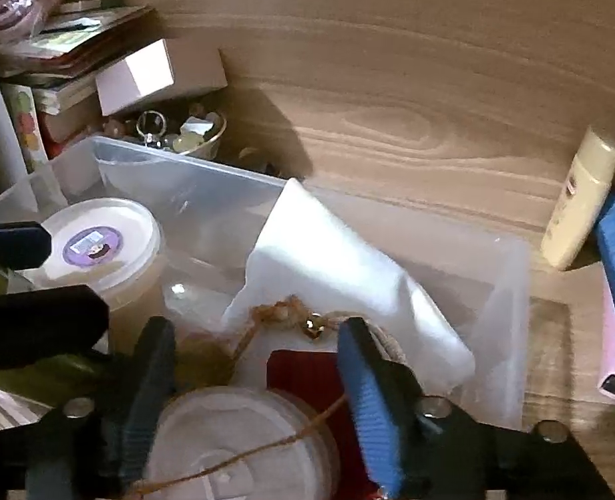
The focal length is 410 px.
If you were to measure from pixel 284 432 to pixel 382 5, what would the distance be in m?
0.257

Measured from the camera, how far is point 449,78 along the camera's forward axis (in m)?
0.259

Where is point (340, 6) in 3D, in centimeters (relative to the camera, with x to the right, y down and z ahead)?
(2.8, -16.6, 24.9)

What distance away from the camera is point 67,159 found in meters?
0.218

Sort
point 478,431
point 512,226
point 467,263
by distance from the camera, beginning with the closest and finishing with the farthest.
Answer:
point 478,431
point 467,263
point 512,226

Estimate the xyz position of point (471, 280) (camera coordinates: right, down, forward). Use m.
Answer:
(0.078, 0.015, 0.187)

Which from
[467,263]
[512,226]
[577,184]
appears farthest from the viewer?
[512,226]

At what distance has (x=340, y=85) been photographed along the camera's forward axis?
0.939 ft

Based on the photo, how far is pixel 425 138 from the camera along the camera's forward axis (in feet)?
0.960

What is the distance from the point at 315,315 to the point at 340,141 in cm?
19.3

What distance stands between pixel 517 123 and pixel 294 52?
172mm

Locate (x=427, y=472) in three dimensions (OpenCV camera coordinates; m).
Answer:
(0.023, 0.041, 0.066)

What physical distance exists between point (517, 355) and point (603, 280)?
0.701ft

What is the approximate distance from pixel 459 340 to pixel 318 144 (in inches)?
8.22

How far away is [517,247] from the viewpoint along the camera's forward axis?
0.165 m

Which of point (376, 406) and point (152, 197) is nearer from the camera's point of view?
point (376, 406)

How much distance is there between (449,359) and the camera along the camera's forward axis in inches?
6.19

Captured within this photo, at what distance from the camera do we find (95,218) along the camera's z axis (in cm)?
18.0

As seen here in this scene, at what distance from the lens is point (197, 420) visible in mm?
125

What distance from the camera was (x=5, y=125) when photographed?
236 mm

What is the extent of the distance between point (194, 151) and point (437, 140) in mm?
176

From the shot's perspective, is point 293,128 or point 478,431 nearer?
point 478,431

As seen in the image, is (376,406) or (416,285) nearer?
(376,406)
